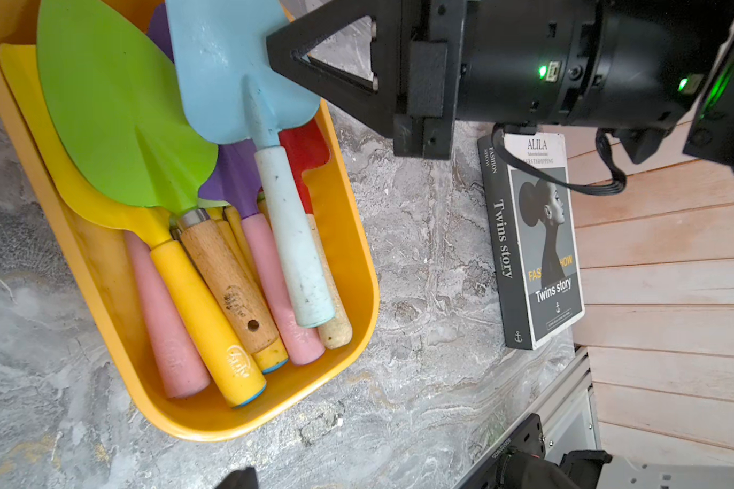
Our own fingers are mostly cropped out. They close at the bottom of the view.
### which direction should the robot hand go, and how much, to face the light blue shovel near (222, 44) straight on
No need to be exact.
8cm left / 10cm up.

### How far is the light blue shovel near (222, 44) beyond where the jaws currently end, along the gripper axis? No need to be exact.
13cm.

